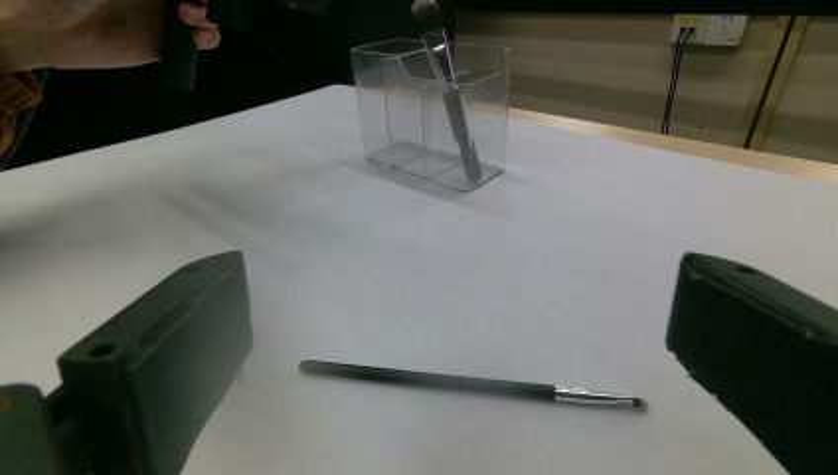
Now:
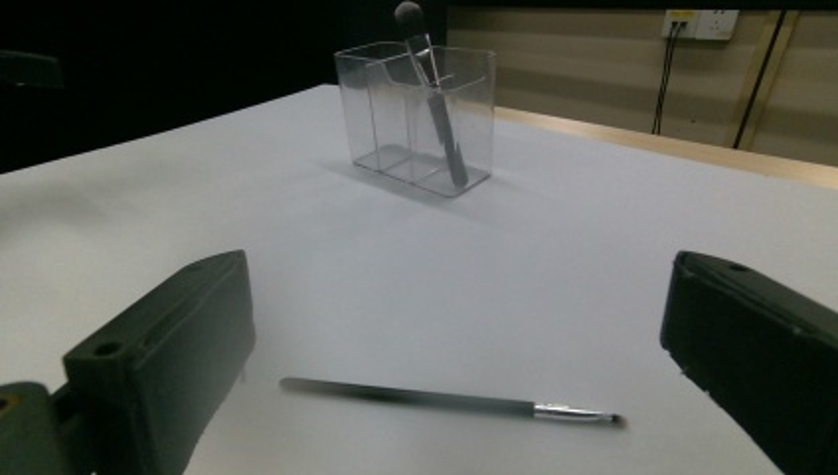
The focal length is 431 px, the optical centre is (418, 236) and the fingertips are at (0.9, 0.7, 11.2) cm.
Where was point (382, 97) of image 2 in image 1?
[397, 93]
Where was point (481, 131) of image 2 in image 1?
[495, 127]
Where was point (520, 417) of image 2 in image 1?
[541, 401]
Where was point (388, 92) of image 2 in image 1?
[403, 87]
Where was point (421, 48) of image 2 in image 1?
[438, 43]
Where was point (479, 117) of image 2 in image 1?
[493, 113]
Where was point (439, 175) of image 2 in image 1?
[453, 170]
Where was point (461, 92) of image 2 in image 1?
[477, 86]
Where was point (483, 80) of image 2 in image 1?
[498, 75]
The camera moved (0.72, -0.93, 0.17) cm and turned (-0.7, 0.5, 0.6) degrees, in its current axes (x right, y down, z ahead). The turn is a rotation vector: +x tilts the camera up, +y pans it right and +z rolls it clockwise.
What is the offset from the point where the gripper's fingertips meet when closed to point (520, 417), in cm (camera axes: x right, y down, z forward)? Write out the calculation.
In image 1: (541, 401)
Lens distortion: small
Without the rotation = (541, 401) rotated by (0.7, -0.5, -0.6) degrees = (538, 393)
Disparity in y = 393 − 417 = -24 px
Pixels from centre = 393 − 236 = 157 px
Depth = (focal length × move down − pixels from centre × move ahead) ÷ disparity = (431 × (-0.93) − 157 × 0.17) ÷ (-24) = (-400.83 − 26.69) ÷ (-24) = -427.52 ÷ (-24) = 17.8 cm
Right of the camera = (x − centre x) × depth ÷ focal length = (520 − 418) × 17.8 ÷ 431 = 4.2 cm
Down from the camera = (y − centre y) × depth ÷ focal length = (417 − 236) × 17.8 ÷ 431 = 7.5 cm
From the fingertips = (right, down, depth) − fingertips = (4.2, 7.5, 17.8) − (0.9, 0.7, 11.2) = (3.3, 6.8, 6.6) cm
Would the fingertips close on that exact spot? no
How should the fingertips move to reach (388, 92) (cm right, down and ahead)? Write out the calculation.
In image 1: (403, 87)
Lens distortion: small
Without the rotation = (403, 87) rotated by (0.7, -0.5, -0.6) degrees = (398, 81)
Disparity in y = 81 − 92 = -11 px
Pixels from centre = 81 − 236 = -155 px
Depth = (focal length × move down − pixels from centre × move ahead) ÷ disparity = (431 × (-0.93) − (-155) × 0.17) ÷ (-11) = (-400.83 − (-26.35)) ÷ (-11) = -374.48 ÷ (-11) = 34.0 cm
Right of the camera = (x − centre x) × depth ÷ focal length = (388 − 418) × 34.0 ÷ 431 = -2.4 cm
Down from the camera = (y − centre y) × depth ÷ focal length = (92 − 236) × 34.0 ÷ 431 = -11.4 cm
From the fingertips = (right, down, depth) − fingertips = (-2.4, -11.4, 34.0) − (0.9, 0.7, 11.2) = (-3.3, -12.1, 22.8) cm
Would the fingertips close on that exact spot? no
